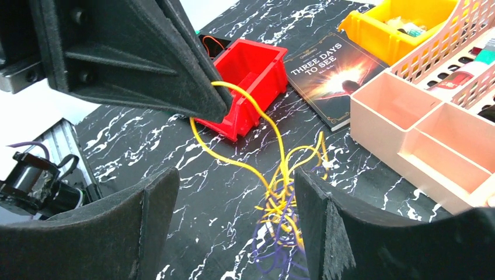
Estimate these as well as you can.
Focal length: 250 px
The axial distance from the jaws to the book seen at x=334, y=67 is 331 mm.
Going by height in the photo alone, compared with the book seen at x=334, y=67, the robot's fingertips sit lower.
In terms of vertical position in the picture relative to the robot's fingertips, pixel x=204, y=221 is further down.
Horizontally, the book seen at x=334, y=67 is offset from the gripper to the right.
